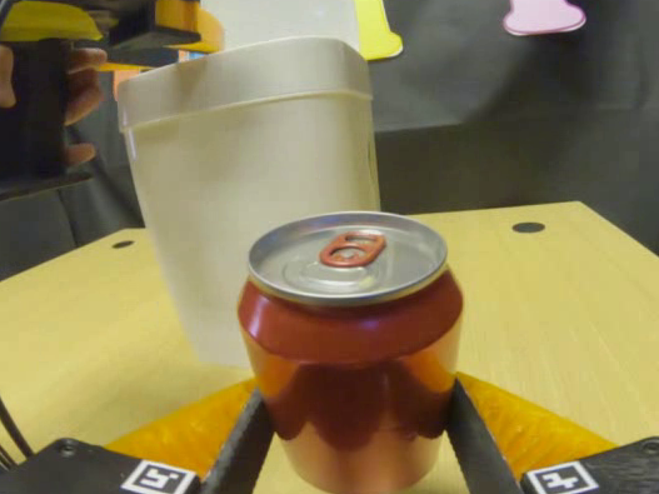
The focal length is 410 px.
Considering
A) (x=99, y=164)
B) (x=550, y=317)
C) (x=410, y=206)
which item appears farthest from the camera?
(x=99, y=164)

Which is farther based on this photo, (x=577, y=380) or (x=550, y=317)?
(x=550, y=317)

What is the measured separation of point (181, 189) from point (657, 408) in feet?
1.325

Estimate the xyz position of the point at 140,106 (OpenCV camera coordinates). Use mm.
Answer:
(-152, -120, 272)

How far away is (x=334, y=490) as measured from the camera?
127 millimetres

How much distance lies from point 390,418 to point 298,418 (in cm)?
2.7

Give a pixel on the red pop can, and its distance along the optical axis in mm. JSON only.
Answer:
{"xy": [352, 354], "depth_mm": 92}

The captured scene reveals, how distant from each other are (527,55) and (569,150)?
224mm

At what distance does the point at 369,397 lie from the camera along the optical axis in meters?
0.097

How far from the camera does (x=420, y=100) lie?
2.316ft

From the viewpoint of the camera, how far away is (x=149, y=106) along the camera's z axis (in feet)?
0.884

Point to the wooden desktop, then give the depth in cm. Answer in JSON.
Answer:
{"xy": [620, 342], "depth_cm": 27.1}

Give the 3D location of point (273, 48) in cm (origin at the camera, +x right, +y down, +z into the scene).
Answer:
(-4.1, -14.9, 23.5)

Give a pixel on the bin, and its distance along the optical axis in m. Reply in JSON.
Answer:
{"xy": [254, 191], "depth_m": 0.286}

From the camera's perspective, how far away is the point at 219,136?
0.270 metres

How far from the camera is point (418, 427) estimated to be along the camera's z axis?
111 mm

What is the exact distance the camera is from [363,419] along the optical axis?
10.2 cm

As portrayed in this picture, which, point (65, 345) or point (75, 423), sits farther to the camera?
point (65, 345)

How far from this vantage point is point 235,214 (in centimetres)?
29.7

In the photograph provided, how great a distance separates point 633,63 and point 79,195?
151.6cm
